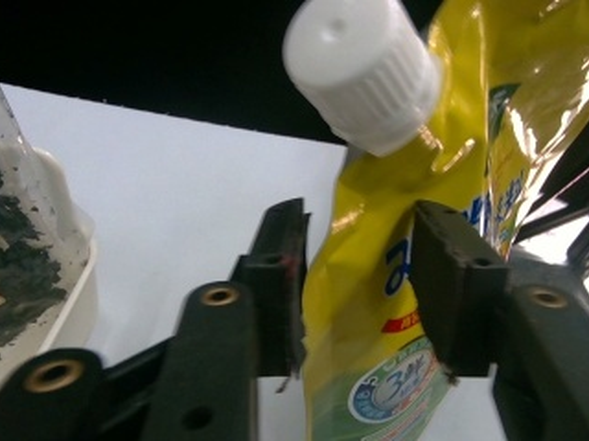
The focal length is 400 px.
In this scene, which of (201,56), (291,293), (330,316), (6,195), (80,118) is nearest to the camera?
(291,293)

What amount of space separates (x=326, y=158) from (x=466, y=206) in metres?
0.28

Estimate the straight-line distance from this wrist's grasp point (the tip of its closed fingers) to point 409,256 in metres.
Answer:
0.02

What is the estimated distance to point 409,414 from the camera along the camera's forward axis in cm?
15.8

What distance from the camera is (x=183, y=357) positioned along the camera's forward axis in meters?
0.06

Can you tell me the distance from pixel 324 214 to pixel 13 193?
21.7cm

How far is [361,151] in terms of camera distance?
4.01 inches

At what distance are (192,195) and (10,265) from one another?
0.16m

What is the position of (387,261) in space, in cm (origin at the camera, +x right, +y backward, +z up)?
(2.6, -10.8, -1.1)

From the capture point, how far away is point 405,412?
0.15 m

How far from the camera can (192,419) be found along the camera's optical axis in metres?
0.05

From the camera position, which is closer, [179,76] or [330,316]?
[330,316]

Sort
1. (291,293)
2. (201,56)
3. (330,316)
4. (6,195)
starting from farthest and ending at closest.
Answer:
(201,56), (6,195), (330,316), (291,293)

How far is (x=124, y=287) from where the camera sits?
0.25 m

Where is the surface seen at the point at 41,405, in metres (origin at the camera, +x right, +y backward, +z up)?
(-0.033, -0.054, -0.024)

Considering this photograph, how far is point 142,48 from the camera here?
1.641 ft

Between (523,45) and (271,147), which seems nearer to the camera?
(523,45)

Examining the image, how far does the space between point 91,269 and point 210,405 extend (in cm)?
16.5

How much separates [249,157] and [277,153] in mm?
29

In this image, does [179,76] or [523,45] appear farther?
[179,76]

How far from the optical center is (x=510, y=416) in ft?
0.22

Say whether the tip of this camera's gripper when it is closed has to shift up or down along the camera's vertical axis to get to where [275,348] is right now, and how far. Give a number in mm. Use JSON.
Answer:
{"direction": "down", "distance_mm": 19}

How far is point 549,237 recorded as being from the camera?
143.4 cm

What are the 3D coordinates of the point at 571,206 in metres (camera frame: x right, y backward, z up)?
(0.991, -1.355, 0.049)

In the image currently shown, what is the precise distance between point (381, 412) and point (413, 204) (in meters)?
0.09

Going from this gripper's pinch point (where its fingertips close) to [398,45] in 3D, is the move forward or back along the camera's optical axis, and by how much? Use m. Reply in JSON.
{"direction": "back", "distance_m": 0.030}

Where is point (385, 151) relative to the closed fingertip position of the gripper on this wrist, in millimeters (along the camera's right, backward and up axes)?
(6, 12, 25)
